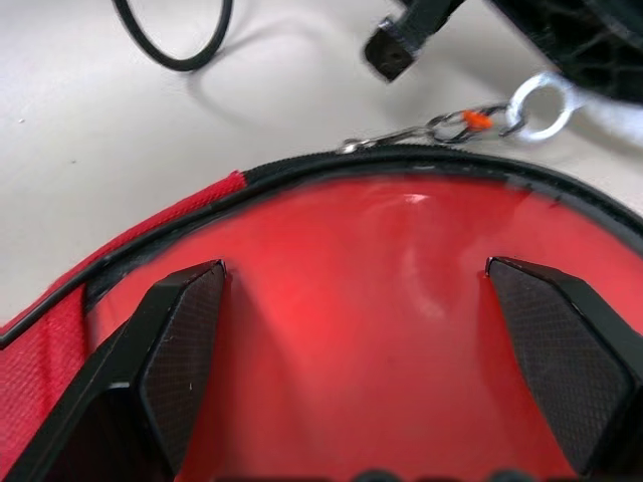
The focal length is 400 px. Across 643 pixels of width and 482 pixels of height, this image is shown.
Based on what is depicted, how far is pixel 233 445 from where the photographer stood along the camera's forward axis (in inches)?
3.27

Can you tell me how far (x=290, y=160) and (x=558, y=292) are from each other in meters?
0.075

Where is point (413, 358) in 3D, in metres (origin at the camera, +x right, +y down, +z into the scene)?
(0.023, 0.028, 0.092)

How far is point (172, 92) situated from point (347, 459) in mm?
149

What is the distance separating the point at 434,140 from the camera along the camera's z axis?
0.133m

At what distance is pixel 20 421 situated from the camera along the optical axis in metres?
0.084

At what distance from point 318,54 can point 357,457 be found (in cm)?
15.4

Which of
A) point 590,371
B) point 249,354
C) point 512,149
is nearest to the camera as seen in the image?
point 590,371

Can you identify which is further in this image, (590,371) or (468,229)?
(468,229)

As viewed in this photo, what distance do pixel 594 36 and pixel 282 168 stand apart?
87mm

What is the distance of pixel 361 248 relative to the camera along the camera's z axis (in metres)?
0.107

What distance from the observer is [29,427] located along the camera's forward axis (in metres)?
0.082

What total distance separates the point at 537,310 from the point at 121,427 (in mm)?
78

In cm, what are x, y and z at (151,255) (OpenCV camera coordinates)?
(-4.3, 0.4, 10.3)

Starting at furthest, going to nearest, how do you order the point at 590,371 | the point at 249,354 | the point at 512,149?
the point at 512,149 → the point at 249,354 → the point at 590,371

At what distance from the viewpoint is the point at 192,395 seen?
75 millimetres

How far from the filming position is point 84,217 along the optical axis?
0.130 metres

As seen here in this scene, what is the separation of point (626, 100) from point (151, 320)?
5.53 inches

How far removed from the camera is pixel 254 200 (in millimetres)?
110

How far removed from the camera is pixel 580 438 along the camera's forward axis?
68mm

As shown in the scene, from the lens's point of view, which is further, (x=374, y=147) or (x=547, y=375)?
(x=374, y=147)

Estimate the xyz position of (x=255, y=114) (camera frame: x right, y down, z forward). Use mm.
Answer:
(-24, -49, 156)
